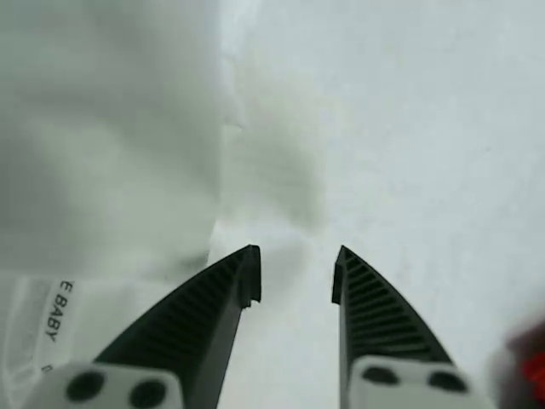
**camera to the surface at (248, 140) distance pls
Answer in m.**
0.128 m

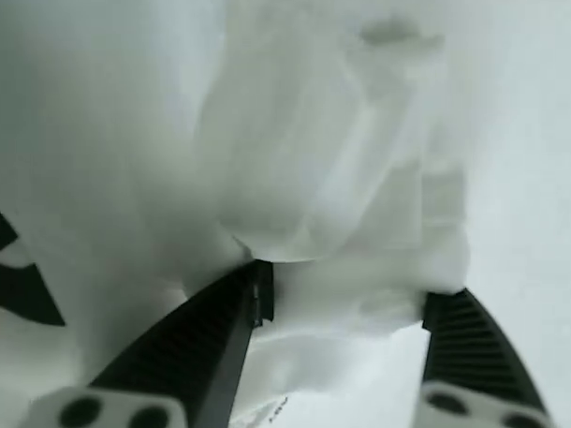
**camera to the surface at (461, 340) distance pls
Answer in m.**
0.111 m

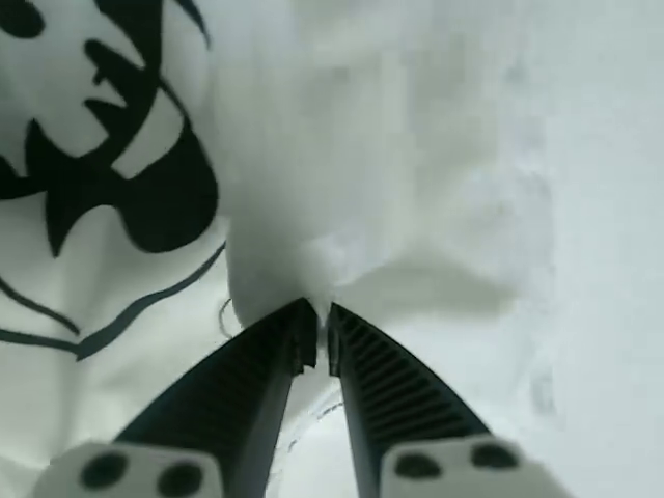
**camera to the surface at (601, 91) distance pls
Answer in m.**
0.131 m

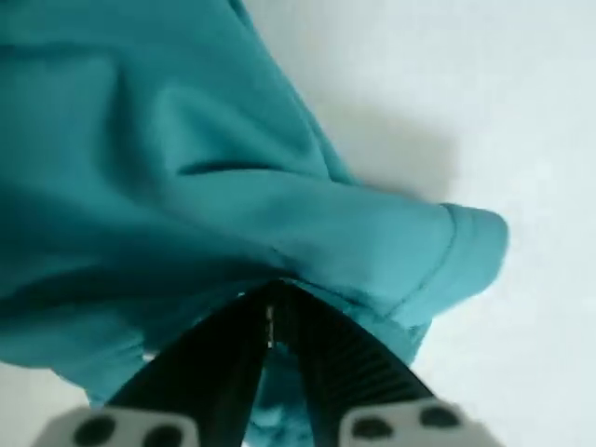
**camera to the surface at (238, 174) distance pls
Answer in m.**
0.122 m

